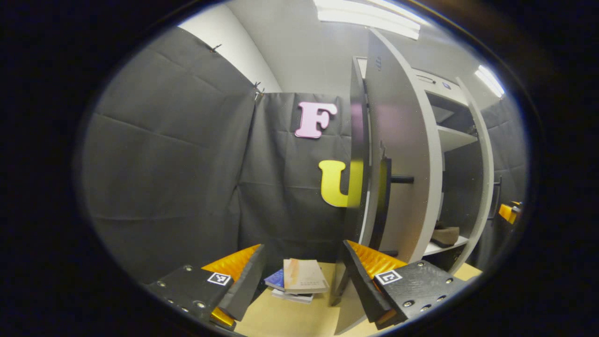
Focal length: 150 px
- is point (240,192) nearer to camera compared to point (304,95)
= Yes
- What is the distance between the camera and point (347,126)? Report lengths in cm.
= 105.8
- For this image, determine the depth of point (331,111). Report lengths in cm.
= 106.9
